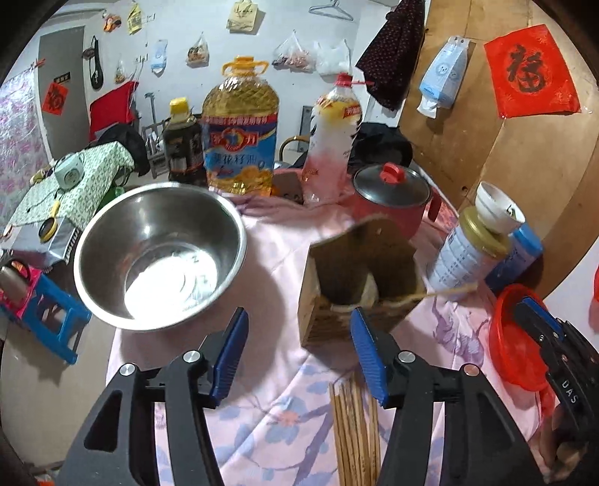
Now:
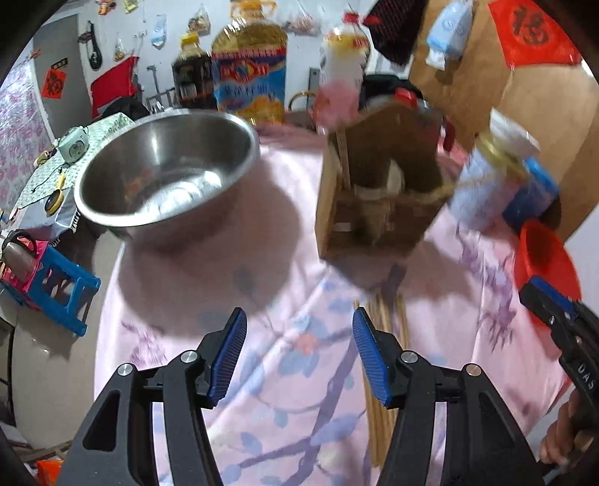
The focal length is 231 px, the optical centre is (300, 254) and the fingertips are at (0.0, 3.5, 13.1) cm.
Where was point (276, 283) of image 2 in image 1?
[262, 367]
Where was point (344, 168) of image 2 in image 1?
[322, 292]
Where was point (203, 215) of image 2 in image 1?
[196, 317]
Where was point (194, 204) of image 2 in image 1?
[187, 313]
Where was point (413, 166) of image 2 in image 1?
[391, 269]
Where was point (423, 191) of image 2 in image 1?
[396, 300]
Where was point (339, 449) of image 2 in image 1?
out of view
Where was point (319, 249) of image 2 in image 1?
[301, 337]
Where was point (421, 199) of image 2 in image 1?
[394, 304]
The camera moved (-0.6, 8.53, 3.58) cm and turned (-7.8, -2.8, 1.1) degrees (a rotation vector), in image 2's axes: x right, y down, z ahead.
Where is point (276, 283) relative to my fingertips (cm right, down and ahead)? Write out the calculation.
Same point in image 1: (262, 367)
Lens distortion: too large to triangulate
Depth ~ 28.3 cm
Right of the camera = (x - centre x) * depth / focal length = (276 - 300) * 28.3 / 231 = -2.9 cm
Down from the camera = (y - centre y) * depth / focal length = (283 - 254) * 28.3 / 231 = 3.6 cm
Offset = (right, down, depth) - fingertips = (-2.9, 3.6, 28.3) - (0.0, 3.5, 13.1) = (-2.9, 0.1, 15.2) cm
Between the fingers? no
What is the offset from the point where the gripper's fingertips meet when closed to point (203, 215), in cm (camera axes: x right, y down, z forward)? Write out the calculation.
Same point in image 1: (196, 317)
Lens distortion: too large to triangulate
Depth ~ 24.7 cm
Right of the camera ~ -11.3 cm
Down from the camera ~ -4.5 cm
Offset = (right, down, depth) - fingertips = (-11.3, -4.5, 24.7) - (0.0, 3.5, 13.1) = (-11.3, -8.0, 11.6) cm
Between the fingers? no
